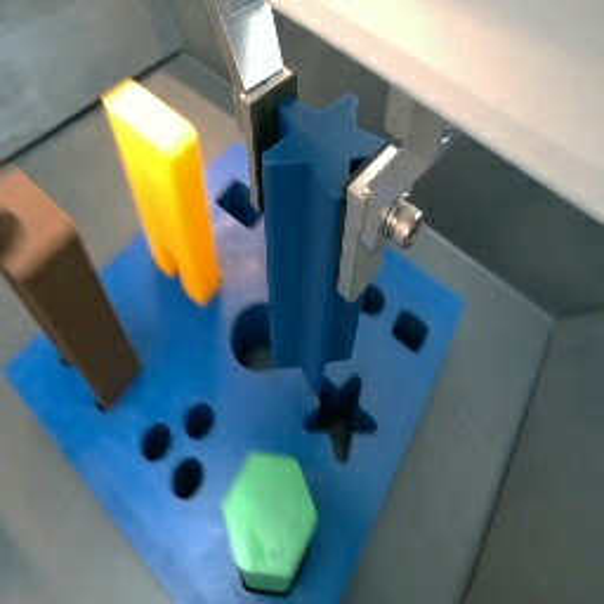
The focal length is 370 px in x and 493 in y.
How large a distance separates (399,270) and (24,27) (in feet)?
1.466

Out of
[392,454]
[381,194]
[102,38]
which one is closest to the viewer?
[381,194]

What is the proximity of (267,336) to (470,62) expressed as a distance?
0.241m

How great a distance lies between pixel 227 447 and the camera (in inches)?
8.69

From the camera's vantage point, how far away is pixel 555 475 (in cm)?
24.1

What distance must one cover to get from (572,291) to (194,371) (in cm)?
31.4

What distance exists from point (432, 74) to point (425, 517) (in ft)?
0.798

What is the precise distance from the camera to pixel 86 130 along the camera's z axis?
0.422 metres

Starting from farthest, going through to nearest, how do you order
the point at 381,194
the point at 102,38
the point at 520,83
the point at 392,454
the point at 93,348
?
the point at 102,38 → the point at 392,454 → the point at 93,348 → the point at 381,194 → the point at 520,83

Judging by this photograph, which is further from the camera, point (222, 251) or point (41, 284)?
point (222, 251)

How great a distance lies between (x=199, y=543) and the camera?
197mm

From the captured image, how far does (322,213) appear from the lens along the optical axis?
0.118 metres

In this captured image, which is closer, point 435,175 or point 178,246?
point 178,246

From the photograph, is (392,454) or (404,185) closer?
(404,185)

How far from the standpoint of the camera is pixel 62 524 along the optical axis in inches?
9.58

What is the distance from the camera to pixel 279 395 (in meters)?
0.237

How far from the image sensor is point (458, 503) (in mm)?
260

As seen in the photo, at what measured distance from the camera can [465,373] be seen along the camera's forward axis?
0.998ft

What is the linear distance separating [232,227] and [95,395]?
13.7 cm

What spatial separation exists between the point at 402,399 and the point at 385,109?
223mm

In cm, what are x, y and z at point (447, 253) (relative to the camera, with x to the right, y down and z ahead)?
(14.9, -3.6, 36.1)

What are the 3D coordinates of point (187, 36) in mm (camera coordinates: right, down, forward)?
(-144, -266, 488)

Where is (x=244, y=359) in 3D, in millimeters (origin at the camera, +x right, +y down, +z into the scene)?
(-41, 35, 296)
